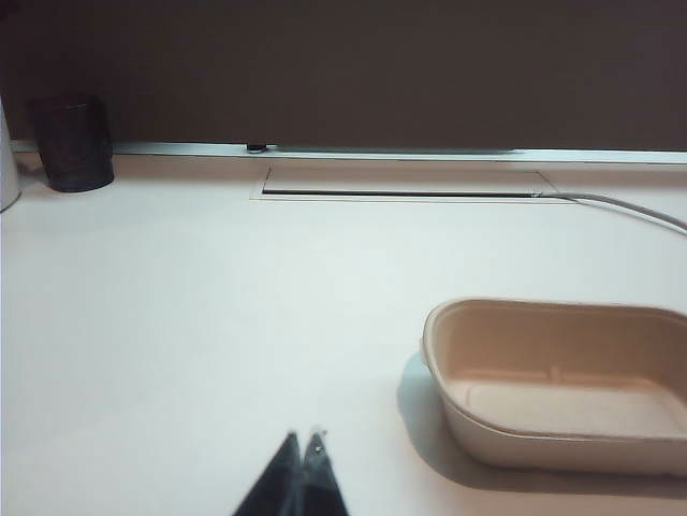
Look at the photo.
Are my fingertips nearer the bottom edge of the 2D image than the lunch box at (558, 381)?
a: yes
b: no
a
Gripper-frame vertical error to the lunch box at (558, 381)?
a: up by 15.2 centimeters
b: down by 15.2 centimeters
b
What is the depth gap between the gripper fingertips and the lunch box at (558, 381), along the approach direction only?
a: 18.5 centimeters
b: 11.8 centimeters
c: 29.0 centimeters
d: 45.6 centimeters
a
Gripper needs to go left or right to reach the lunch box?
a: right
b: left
a
